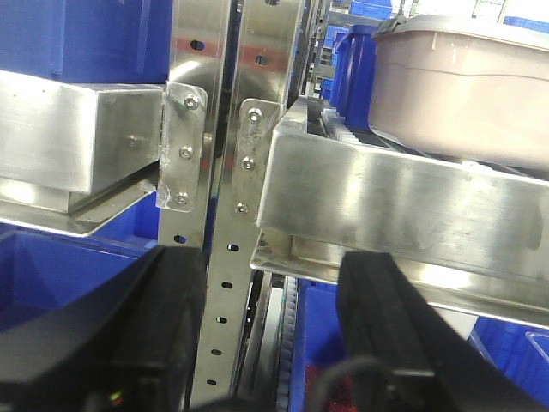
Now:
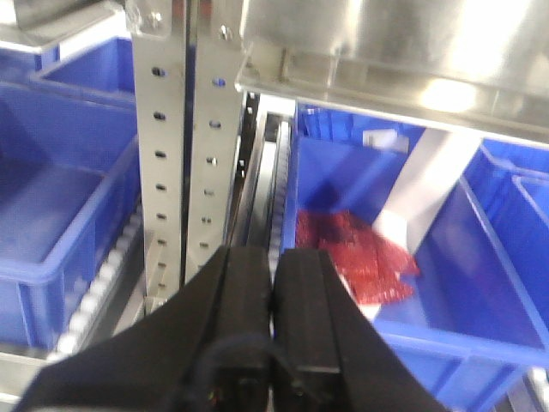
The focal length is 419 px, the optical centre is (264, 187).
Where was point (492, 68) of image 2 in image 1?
[476, 257]
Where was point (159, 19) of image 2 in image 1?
[186, 197]
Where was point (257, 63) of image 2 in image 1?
[270, 242]
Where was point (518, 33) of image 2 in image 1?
[494, 230]
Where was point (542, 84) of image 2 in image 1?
[523, 272]
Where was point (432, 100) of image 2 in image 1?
[428, 279]
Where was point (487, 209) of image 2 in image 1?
[505, 368]
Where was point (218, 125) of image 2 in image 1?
[230, 286]
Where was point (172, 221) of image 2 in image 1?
hidden
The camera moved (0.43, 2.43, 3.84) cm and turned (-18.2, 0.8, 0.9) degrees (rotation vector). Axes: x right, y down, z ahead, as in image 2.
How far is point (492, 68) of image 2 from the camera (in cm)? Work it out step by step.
Same point in image 1: (476, 257)
Lens distortion: small
Corrected for the turn = (476, 257) rotated by (18.2, -0.8, -0.9) degrees = (469, 119)
Shift in y = 119 − 68 = 51 px
Pixels from centre = 119 − 187 = -68 px
Depth = (focal length × move down − pixels from centre × move ahead) ÷ shift = (419 × 2.43 − (-68) × 3.84) ÷ 51 = (1018.17 − (-261.12)) ÷ 51 = 1279.29 ÷ 51 = 25.1 cm
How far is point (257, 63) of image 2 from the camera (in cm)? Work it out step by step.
Same point in image 1: (270, 242)
Lens distortion: small
Corrected for the turn = (270, 242) rotated by (18.2, -0.8, -0.9) degrees = (264, 108)
Shift in y = 108 − 63 = 45 px
Pixels from centre = 108 − 187 = -79 px
Depth = (focal length × move down − pixels from centre × move ahead) ÷ shift = (419 × 2.43 − (-79) × 3.84) ÷ 45 = (1018.17 − (-303.36)) ÷ 45 = 1321.53 ÷ 45 = 29.4 cm
